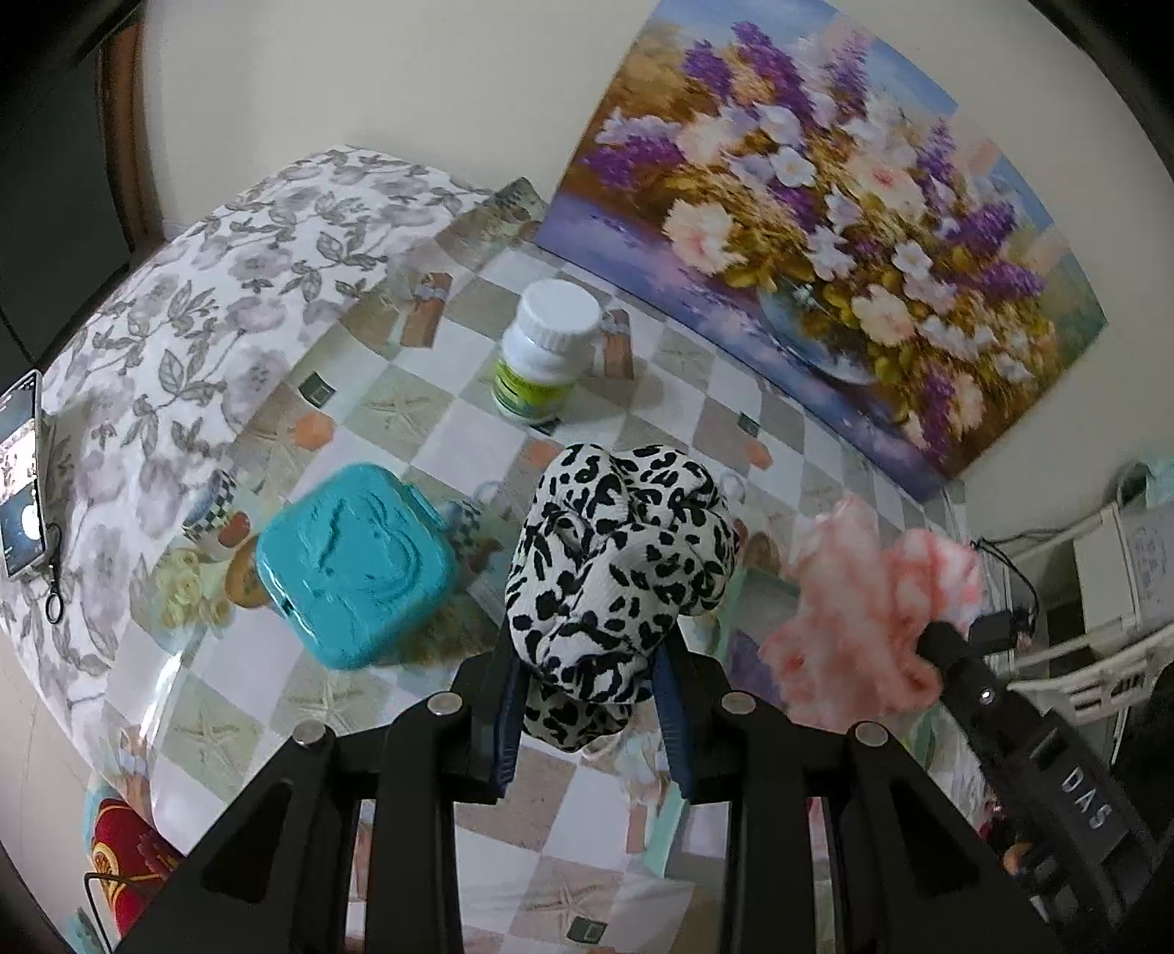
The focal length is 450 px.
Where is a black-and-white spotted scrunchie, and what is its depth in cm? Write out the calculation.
Pixel: (629, 541)
Endpoints: (512, 559), (674, 619)
Apparent size = √((674 - 512)² + (619 - 559)²) = 173 px
True size ≈ 4.1 cm
Depth = focal length × true size / apparent size = 450 × 4.1 / 173 = 10.7 cm
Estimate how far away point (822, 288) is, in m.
0.37
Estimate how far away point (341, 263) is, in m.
0.34
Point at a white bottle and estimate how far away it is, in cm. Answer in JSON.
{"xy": [548, 343], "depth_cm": 25.8}
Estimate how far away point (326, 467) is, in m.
0.27
